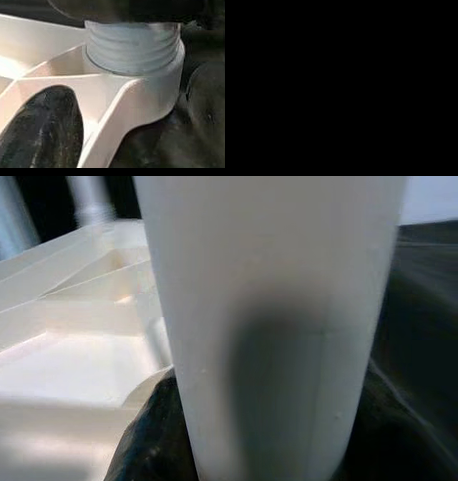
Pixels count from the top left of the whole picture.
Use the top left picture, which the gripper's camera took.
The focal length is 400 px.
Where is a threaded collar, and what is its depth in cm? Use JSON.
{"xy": [132, 49], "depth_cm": 18.6}
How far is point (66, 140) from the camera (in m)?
0.08
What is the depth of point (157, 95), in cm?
20.3
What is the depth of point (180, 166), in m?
0.19
